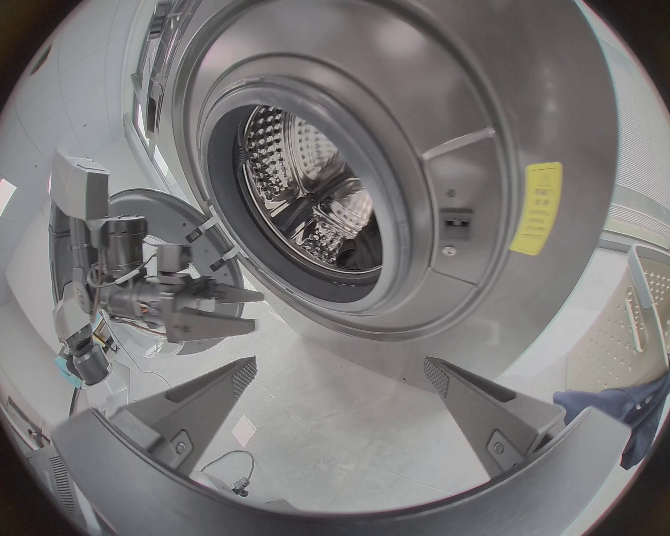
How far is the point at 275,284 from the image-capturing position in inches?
15.95

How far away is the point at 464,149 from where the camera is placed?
0.071 m

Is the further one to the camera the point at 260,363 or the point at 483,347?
the point at 260,363

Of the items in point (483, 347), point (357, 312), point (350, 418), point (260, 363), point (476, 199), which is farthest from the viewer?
point (260, 363)

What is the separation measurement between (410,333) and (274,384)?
1.751 ft

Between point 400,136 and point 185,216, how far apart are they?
0.368 meters

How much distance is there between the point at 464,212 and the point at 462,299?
0.265 ft

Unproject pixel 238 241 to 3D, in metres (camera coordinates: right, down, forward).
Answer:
(-0.188, -0.052, 0.323)

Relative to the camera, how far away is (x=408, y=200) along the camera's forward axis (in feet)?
0.364

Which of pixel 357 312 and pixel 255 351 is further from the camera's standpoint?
pixel 255 351

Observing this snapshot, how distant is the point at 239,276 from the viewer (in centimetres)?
37.9

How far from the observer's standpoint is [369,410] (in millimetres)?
392

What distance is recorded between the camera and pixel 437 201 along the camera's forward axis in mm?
101

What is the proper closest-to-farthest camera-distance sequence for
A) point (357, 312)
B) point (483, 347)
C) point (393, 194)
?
1. point (393, 194)
2. point (483, 347)
3. point (357, 312)

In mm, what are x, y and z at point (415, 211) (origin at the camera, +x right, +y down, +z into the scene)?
(54, -38, 114)

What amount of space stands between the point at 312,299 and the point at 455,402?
279 mm

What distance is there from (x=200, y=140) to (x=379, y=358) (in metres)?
0.479

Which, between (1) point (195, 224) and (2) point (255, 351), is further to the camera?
(2) point (255, 351)

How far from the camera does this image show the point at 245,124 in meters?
0.200

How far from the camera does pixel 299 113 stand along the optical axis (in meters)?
0.098

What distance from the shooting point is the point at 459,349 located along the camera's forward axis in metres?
0.183

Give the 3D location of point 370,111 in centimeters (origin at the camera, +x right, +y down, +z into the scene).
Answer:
(2.0, -9.0, 8.3)

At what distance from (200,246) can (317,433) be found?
1.769ft
